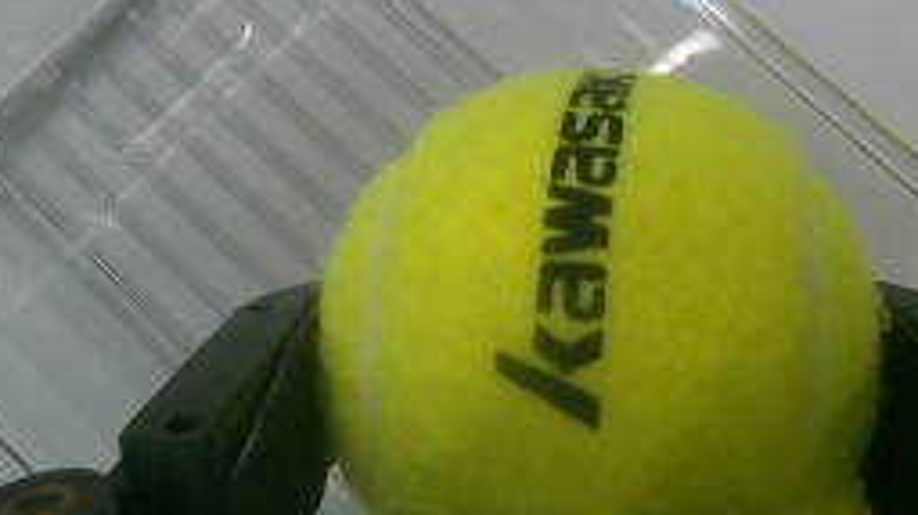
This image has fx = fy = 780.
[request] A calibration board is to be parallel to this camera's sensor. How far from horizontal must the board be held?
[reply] 10°
